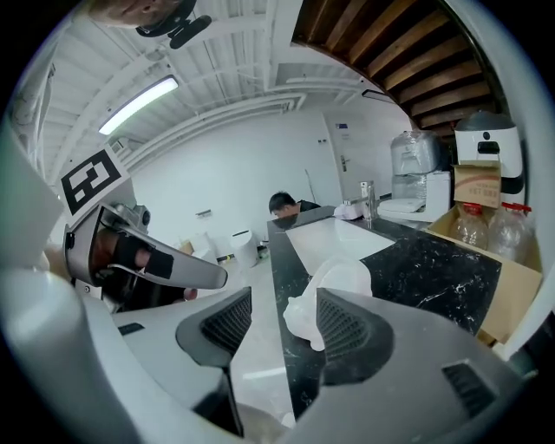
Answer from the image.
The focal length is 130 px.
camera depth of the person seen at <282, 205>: 1065 millimetres
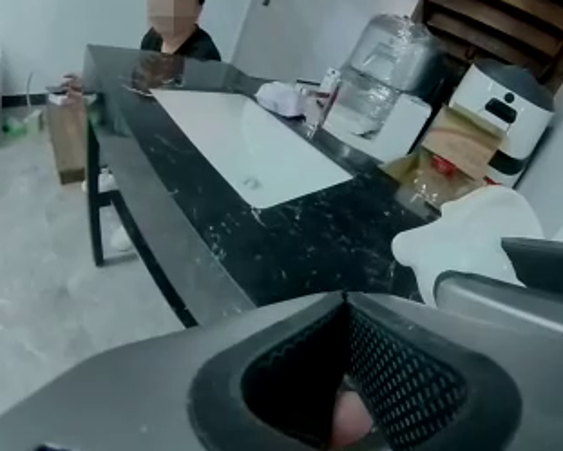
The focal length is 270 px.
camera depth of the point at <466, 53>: 1736 millimetres
